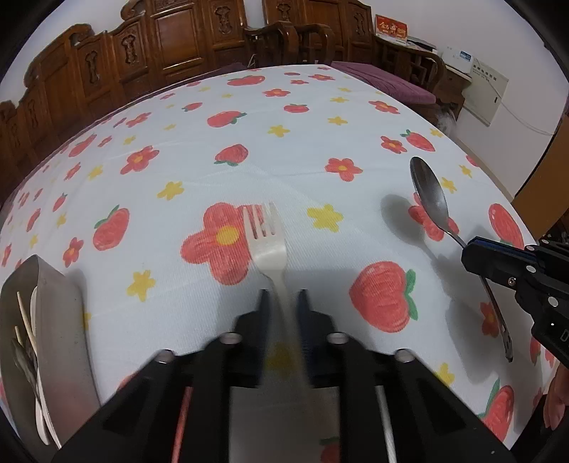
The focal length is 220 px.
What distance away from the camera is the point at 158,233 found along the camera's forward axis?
0.157m

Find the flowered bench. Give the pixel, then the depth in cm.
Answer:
[285,117], 25.1 cm

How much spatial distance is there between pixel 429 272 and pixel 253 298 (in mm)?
129

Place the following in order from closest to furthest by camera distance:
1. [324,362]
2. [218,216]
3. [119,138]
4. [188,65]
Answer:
[324,362] → [218,216] → [119,138] → [188,65]

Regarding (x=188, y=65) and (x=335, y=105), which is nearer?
(x=335, y=105)

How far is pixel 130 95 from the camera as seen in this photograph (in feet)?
2.257

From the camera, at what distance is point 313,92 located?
30.9 cm

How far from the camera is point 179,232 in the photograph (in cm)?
15.7

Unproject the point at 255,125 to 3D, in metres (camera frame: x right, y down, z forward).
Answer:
(-0.035, -0.143, 0.239)

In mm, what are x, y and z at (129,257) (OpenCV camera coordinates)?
(-125, 12, 145)

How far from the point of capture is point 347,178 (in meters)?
0.188

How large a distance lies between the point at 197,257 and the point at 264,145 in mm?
138

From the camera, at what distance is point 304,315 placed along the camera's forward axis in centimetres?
9.8

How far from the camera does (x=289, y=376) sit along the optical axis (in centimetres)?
10.6

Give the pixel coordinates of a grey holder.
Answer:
(53, 313)

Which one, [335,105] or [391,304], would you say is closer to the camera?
[391,304]

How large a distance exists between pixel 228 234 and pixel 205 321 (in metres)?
0.064

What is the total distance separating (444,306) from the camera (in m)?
0.123

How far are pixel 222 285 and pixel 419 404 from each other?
4.91 inches
